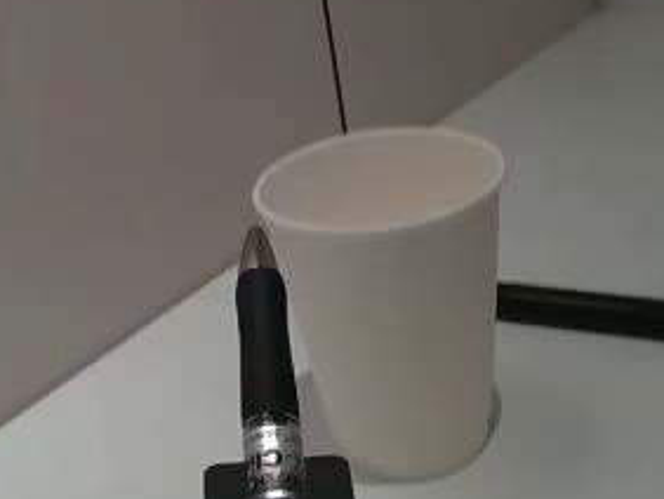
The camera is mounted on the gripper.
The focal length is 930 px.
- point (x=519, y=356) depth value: 41.4 centimetres.
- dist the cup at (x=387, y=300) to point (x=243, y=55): 24.7 centimetres.
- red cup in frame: No.
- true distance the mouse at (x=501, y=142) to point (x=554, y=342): Not visible.
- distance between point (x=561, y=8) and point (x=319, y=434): 57.3 centimetres.
